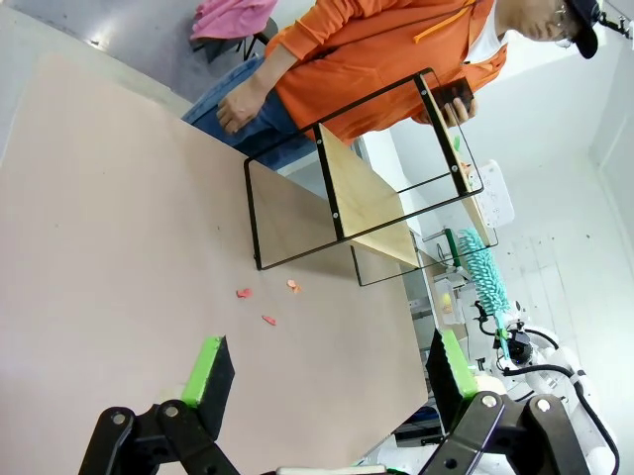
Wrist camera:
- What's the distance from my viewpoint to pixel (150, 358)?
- 13.3 in
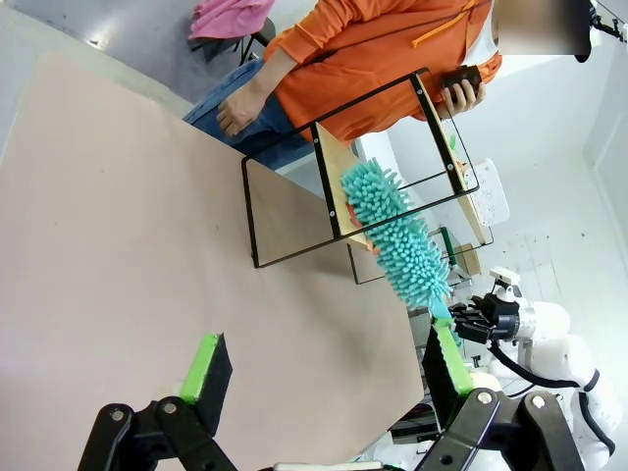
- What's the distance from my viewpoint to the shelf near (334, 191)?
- 20.4 in
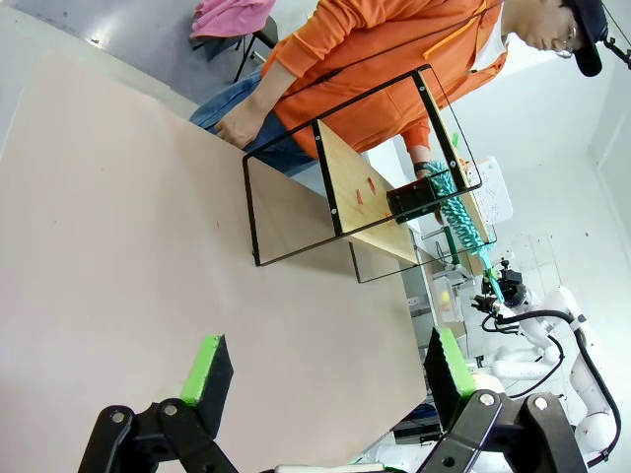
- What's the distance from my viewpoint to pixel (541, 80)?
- 81.5 in
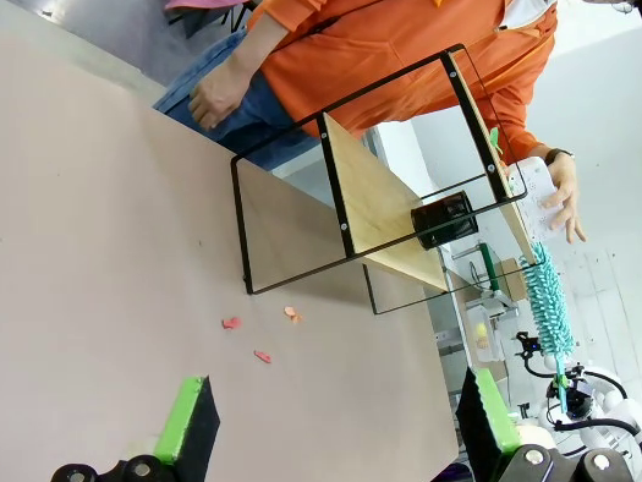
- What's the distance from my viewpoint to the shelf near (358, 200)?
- 22.0 in
